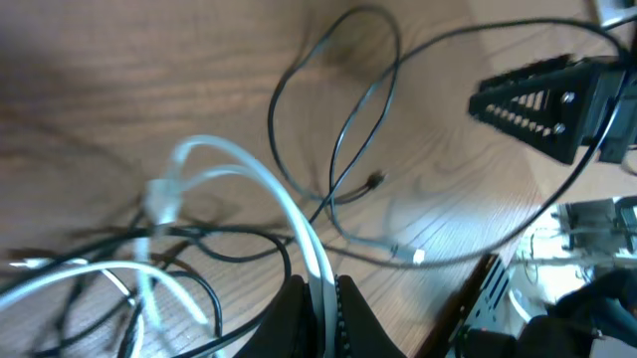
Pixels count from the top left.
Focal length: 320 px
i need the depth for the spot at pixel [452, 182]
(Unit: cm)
Approximately 56.4 centimetres.
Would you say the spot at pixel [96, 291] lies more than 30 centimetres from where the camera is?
No
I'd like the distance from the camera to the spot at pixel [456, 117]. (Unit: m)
Around 0.618 metres.
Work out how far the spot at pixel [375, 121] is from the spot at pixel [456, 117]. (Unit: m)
About 0.243 metres, straight-line.
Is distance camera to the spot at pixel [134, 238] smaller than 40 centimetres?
Yes
